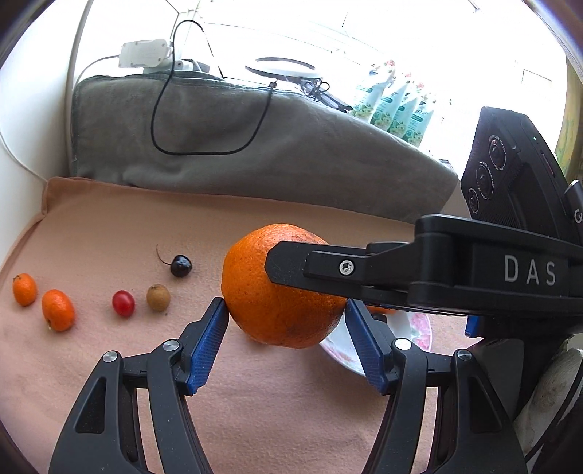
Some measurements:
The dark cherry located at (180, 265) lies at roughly 221 millimeters from the camera.
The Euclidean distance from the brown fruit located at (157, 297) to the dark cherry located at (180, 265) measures 49 millimeters.
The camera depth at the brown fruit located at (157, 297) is 181 millimeters.
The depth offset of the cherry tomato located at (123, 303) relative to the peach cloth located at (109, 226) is -75 millimeters.
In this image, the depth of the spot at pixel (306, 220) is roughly 381 millimeters.
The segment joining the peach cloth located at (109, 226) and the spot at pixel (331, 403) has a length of 341 millimeters.
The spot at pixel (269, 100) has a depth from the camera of 279 millimeters.
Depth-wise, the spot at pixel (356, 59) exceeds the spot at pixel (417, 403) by 770 millimeters.
